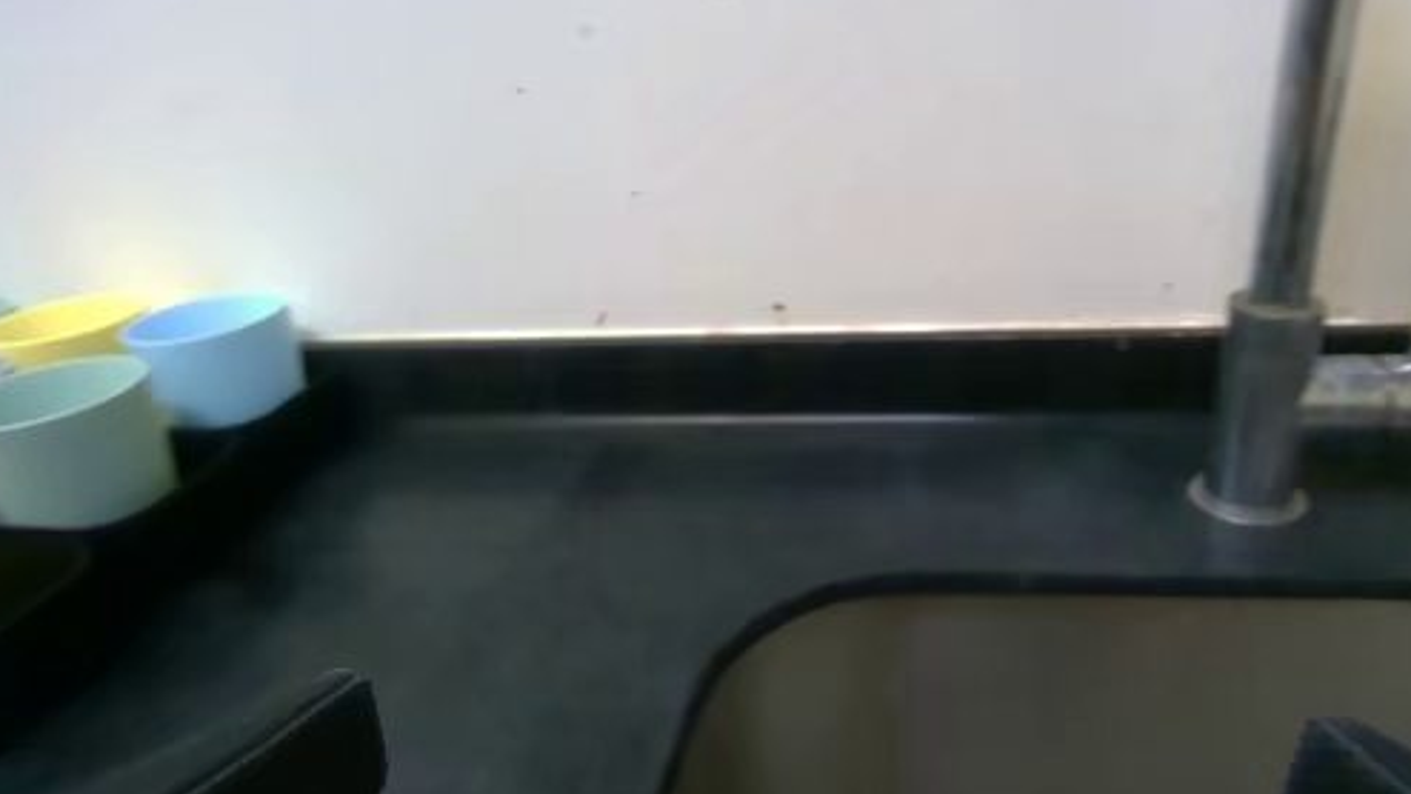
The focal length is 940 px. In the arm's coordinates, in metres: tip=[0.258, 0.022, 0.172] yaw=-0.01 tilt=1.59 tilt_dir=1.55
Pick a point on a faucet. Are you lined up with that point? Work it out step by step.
Faucet: at (1295, 209)
Going straight down, the gripper lands: below the image
Gap right in the image ≈ 0.174 m
Gap up in the image ≈ 0.293 m
Image right, in the arm's axes = (cos(yaw), sin(yaw)) = (cos(-0.01), sin(-0.01)) = (1.000, -0.010)
Image up, in the arm's axes = (-sin(yaw), cos(yaw)) = (0.010, 1.000)
Move = gap right × image right + gap up × image up = 0.174 × (1.000, -0.010) + 0.293 × (0.010, 1.000) = (0.177, 0.291) m
New position = tip + move = (0.258, 0.022) + (0.177, 0.291) = (0.435, 0.313) m
Distance to move = √(0.177² + 0.291²) = 0.341 m
Lined up (within 0.02 m)? 0.341 ≥ 0.02, so no
